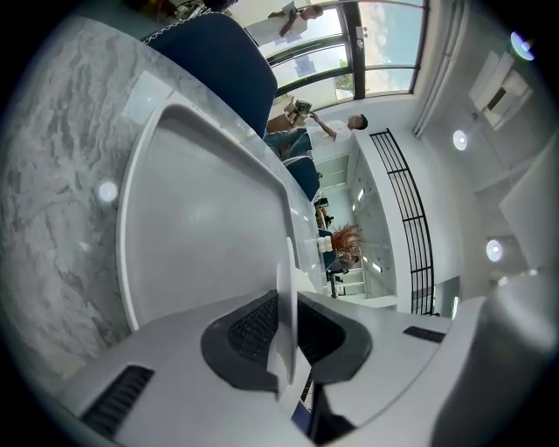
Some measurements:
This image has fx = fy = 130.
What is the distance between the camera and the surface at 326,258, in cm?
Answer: 89.9 centimetres
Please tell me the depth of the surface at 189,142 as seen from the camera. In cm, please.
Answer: 10.5 centimetres
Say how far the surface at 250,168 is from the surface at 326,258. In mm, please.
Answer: 859 millimetres
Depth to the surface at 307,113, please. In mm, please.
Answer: 2558 millimetres
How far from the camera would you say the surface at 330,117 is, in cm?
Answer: 289.1 centimetres
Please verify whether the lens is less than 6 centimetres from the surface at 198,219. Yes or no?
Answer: no
